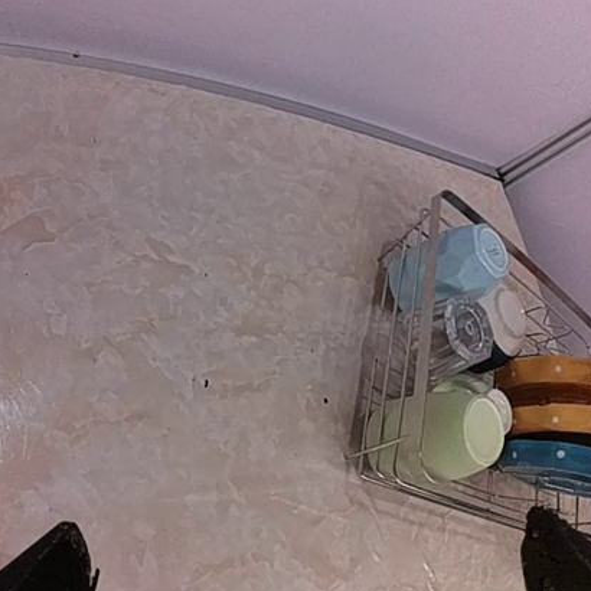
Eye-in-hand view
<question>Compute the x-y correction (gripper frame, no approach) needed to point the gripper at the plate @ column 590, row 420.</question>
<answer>28.4 cm to the right, 20.8 cm down</answer>
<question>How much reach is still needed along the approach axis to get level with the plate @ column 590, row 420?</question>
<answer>27.2 cm</answer>
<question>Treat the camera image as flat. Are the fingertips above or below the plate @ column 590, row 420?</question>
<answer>below</answer>
